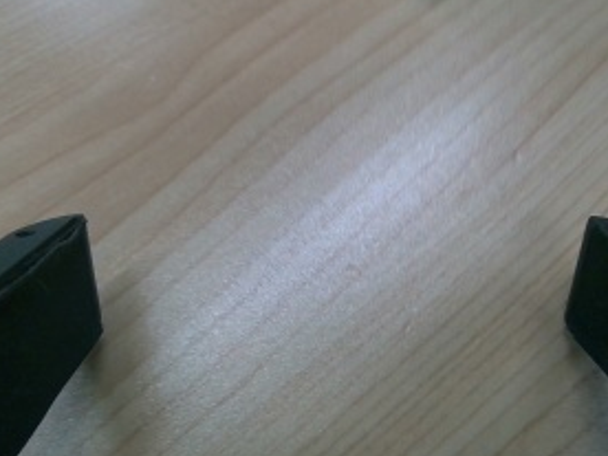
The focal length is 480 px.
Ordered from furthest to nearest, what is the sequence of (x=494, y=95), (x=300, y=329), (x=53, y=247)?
(x=494, y=95) → (x=300, y=329) → (x=53, y=247)

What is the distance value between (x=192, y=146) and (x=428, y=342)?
7.0 centimetres

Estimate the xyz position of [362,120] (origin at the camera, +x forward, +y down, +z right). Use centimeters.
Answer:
(12.0, -2.7, 1.4)

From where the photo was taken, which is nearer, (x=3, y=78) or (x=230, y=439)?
(x=230, y=439)

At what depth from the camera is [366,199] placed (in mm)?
110

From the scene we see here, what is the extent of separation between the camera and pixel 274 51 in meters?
0.129

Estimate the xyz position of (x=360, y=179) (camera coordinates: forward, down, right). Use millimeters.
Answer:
(113, -11, 13)

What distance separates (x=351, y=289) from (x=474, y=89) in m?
0.064

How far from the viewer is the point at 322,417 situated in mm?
91

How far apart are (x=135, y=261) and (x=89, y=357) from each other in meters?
0.022

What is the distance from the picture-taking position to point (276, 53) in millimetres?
129

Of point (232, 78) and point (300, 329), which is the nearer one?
point (300, 329)

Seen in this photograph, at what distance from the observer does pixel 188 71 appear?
12.6 centimetres

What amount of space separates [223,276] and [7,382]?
0.154ft

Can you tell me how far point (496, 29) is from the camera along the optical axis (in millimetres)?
133

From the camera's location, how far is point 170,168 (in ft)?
0.373

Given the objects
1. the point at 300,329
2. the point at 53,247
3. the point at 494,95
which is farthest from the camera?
the point at 494,95

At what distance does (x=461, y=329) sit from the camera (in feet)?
0.321

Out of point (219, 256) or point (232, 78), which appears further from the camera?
point (232, 78)

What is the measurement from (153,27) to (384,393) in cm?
11.2

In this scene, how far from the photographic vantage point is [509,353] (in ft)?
0.314

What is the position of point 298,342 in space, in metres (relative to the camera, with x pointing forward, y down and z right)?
(0.096, 0.023, -0.001)
